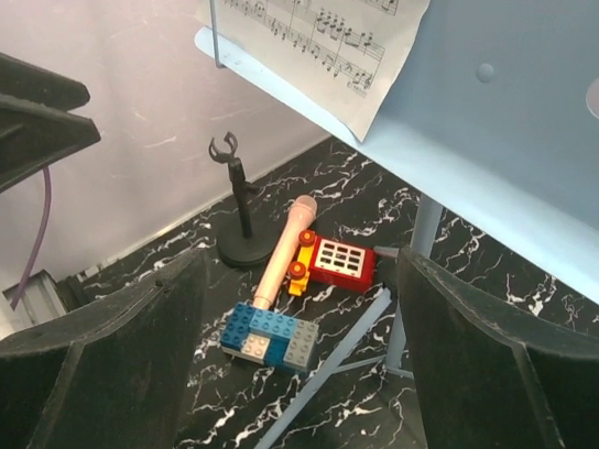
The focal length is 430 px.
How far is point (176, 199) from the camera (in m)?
0.847
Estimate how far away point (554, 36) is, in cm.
17.5
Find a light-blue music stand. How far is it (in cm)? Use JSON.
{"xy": [514, 117], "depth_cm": 20.2}
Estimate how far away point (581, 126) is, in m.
0.182
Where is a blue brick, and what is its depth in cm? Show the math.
Position in the image: (269, 325)
Edge pixels: (251, 320), (293, 332)
Size in the image = √((293 - 251)² + (332 - 320)²) = 44 px
Real size ≈ 6.4 cm
Depth = focal length × real size / size in the image = 430 × 6.4 / 44 = 62.5 cm
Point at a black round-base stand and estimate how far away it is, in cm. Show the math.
Position in the image: (240, 251)
Edge pixels: (217, 238), (274, 246)
Size in the image = √((274 - 217)² + (246 - 238)²) = 58 px
Real size ≈ 10.3 cm
Depth = focal length × real size / size in the image = 430 × 10.3 / 58 = 76.4 cm
